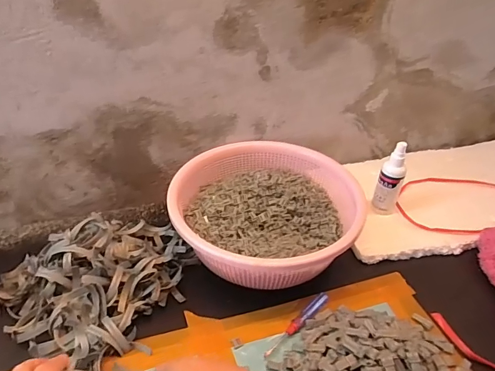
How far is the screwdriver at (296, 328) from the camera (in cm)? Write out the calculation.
Opposite edges: (264, 356), (326, 294)
Real span across the view ≈ 11.1 cm
Span in the image = √((326 - 264)² + (356 - 294)²) = 88 px
Focal length ≈ 400 px
Depth = focal length · real span / span in the image = 400 · 11.1 / 88 = 50.5 cm
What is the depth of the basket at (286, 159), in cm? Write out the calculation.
Opposite edges: (167, 213), (366, 213)
Real span across the view ≈ 29.5 cm
Span in the image = 366 - 167 = 199 px
Depth = focal length · real span / span in the image = 400 · 29.5 / 199 = 59.3 cm
